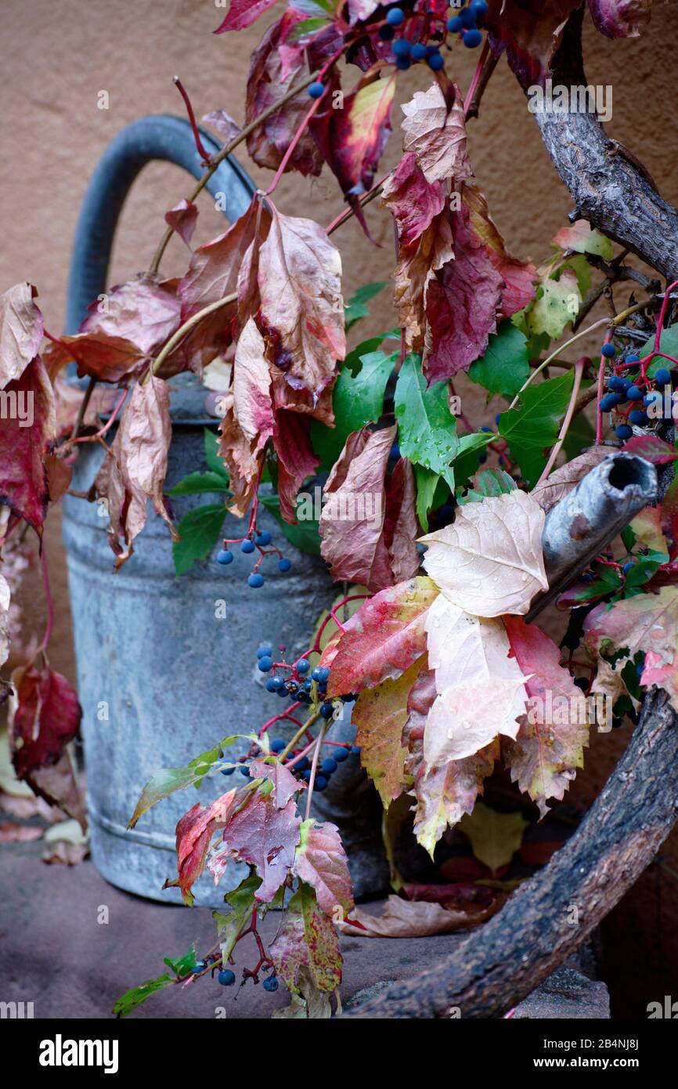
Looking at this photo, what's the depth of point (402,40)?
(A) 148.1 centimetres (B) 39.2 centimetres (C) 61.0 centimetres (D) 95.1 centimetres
C
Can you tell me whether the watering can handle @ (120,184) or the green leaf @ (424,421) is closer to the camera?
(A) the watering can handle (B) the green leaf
B
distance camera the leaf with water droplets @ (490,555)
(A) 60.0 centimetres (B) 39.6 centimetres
A
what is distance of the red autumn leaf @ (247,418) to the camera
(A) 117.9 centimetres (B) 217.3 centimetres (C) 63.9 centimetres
C
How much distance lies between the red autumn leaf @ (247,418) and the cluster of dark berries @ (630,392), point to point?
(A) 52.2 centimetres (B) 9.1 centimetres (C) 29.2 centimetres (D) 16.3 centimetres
D
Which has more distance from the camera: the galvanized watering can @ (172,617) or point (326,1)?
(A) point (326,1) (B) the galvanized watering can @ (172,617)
B
